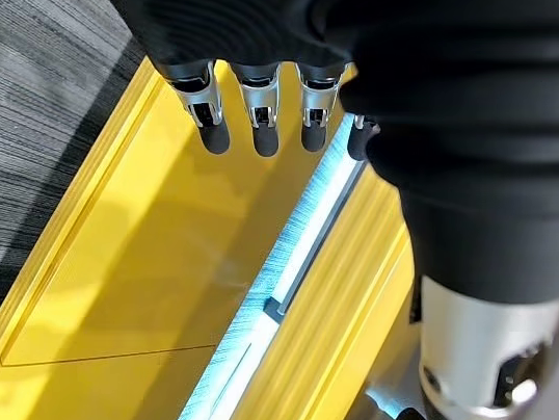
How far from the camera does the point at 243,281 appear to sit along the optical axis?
0.670 metres

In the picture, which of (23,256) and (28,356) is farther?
(23,256)

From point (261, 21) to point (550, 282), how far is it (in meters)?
0.076

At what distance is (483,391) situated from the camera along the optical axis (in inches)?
2.90

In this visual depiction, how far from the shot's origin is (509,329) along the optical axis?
0.063 metres

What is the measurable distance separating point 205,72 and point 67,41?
51.2cm

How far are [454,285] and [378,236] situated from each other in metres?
0.099

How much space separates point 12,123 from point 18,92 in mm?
44

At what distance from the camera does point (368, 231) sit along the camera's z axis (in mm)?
166

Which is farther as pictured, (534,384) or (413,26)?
(534,384)

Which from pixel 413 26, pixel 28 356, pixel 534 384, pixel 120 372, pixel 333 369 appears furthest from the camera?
pixel 120 372

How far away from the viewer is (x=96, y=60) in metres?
0.527

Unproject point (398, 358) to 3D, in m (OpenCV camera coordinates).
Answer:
(0.083, 0.104, 0.225)

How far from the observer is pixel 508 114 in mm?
46

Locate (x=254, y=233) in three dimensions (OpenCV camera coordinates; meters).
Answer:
(-0.050, 0.047, 0.643)

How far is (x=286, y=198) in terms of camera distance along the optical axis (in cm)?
70.2

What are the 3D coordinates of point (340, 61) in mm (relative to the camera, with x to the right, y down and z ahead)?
(18, -45, 100)

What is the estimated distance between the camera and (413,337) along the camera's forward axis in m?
0.229

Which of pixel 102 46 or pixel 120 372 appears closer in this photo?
pixel 120 372

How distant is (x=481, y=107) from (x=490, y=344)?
4.9 cm

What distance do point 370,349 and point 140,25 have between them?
0.179 meters

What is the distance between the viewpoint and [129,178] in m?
0.396

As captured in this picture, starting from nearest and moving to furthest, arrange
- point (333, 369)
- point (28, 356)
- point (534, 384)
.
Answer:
point (534, 384)
point (333, 369)
point (28, 356)
